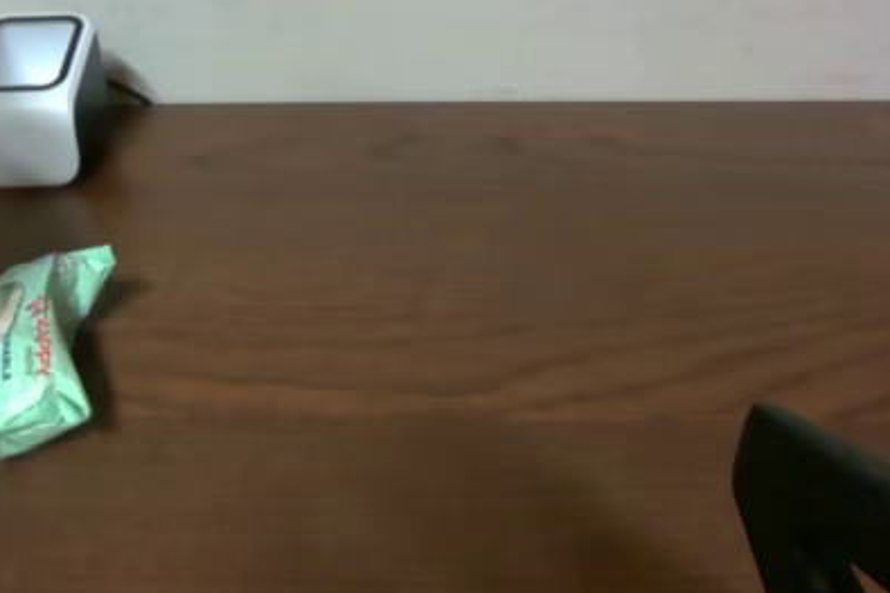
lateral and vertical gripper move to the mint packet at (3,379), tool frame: 14.0 cm to the left, 11.1 cm down
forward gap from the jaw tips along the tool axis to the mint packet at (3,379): 16.6 cm
